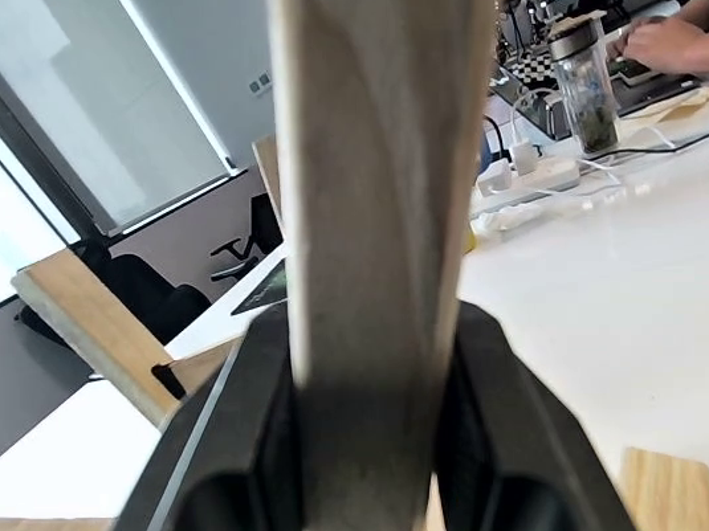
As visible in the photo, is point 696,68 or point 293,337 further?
point 696,68

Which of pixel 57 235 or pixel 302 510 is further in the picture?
pixel 57 235

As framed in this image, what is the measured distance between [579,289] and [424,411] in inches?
13.66

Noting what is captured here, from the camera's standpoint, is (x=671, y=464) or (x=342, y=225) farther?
(x=671, y=464)

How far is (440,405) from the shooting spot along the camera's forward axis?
0.063 metres

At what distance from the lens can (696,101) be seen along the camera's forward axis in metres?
0.601

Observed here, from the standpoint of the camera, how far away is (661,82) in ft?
2.429

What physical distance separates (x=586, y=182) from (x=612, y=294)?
0.271 metres

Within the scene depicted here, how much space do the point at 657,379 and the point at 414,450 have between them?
0.836ft

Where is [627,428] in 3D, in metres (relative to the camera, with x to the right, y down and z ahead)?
(0.156, 0.094, 0.223)

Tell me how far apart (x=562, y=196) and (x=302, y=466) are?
56.2cm

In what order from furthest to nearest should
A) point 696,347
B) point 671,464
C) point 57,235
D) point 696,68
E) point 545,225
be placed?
point 57,235 → point 696,68 → point 545,225 → point 696,347 → point 671,464

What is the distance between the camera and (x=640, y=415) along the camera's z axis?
22.7cm

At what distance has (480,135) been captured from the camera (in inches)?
2.15

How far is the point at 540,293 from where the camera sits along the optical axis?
37.6cm

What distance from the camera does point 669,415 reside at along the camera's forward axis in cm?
21.9

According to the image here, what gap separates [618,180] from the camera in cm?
50.2

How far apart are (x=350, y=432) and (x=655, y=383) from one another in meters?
0.261

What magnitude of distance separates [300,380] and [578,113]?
683 millimetres

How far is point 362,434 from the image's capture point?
0.206 feet

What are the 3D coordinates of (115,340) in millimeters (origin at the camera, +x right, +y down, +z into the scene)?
(-89, 28, 151)

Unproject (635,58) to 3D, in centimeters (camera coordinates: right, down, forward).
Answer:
(51.9, -38.1, 75.9)

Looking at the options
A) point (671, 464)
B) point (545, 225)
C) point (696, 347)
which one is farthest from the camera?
point (545, 225)
